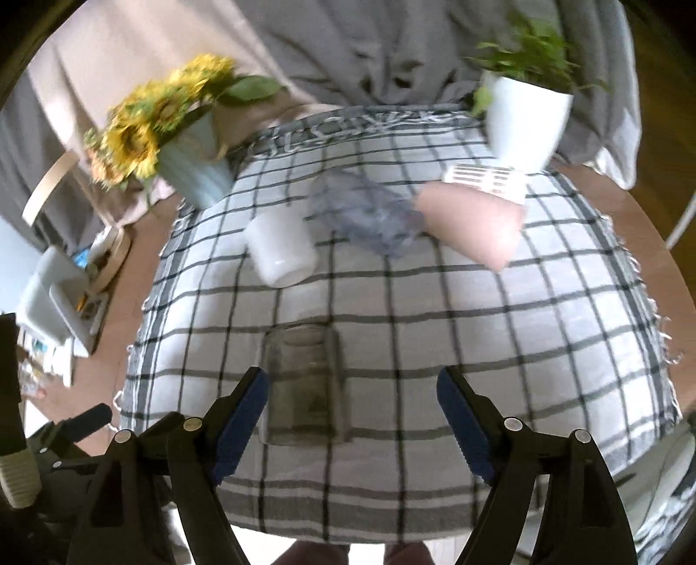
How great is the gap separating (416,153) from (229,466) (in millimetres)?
448

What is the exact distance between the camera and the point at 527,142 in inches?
11.04

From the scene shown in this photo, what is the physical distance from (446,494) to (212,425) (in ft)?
0.61

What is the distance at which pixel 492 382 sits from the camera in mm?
198

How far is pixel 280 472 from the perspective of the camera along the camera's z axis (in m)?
0.19

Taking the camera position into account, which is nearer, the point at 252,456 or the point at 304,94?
the point at 252,456

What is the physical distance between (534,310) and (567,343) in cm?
4.8

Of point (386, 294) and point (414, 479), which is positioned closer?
point (414, 479)

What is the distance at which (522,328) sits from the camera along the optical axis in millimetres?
214

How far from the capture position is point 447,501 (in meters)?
0.16

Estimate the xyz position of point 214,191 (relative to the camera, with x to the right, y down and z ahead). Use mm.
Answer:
(-244, -189, 402)

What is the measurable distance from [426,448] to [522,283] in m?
0.19

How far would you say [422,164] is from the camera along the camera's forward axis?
0.36m

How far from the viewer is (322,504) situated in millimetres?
171

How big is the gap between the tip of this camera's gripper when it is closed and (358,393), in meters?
0.10

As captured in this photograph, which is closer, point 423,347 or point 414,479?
point 414,479

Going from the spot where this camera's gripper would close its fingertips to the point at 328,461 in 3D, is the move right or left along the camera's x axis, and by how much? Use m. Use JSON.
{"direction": "left", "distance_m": 0.020}

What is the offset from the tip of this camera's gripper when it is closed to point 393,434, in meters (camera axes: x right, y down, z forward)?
(0.032, 0.072, 0.065)

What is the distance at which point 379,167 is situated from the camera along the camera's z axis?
14.68 inches

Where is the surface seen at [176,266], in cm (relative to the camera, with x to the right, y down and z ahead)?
(-27.4, -5.1, 35.1)

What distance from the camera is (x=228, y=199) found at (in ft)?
1.36

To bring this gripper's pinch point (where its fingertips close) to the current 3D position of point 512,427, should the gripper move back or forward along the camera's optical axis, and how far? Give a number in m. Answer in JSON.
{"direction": "back", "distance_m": 0.061}

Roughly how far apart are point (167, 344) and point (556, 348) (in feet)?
1.43

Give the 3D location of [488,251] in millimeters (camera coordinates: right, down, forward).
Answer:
(121, -42, 215)

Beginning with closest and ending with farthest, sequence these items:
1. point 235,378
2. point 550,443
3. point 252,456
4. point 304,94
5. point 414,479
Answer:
point 550,443
point 414,479
point 252,456
point 235,378
point 304,94

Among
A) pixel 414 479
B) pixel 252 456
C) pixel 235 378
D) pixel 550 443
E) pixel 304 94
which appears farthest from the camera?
pixel 304 94

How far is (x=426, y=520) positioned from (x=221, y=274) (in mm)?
350
